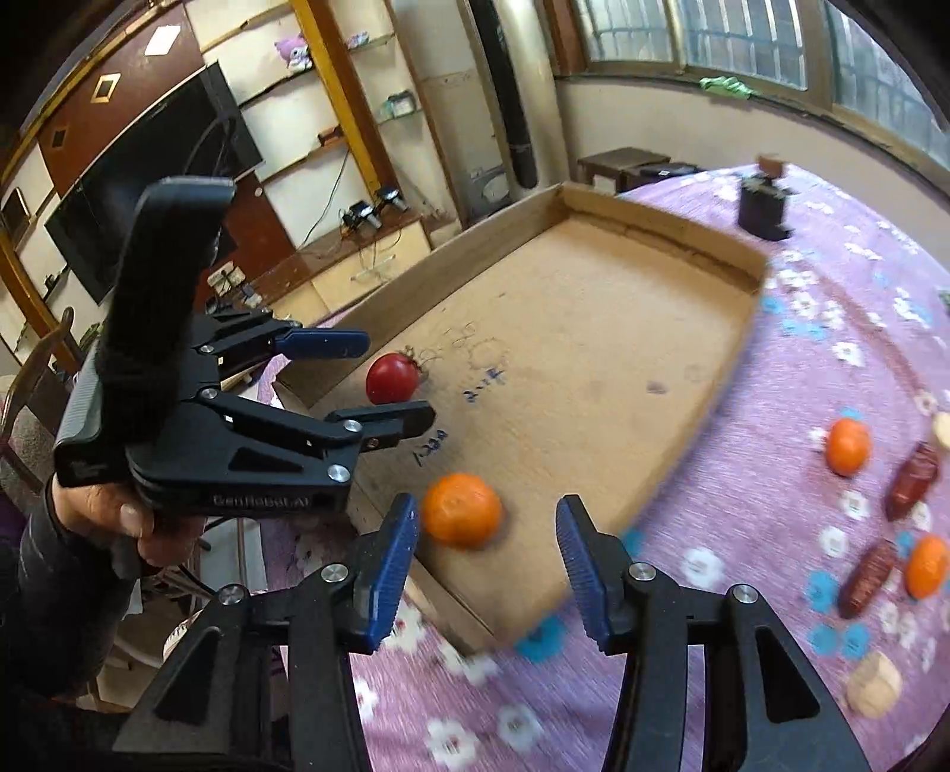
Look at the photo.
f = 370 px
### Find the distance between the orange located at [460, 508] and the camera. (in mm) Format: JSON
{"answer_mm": 148}

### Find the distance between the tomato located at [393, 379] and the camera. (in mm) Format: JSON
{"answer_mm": 202}

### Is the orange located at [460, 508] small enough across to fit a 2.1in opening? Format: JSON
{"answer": true}

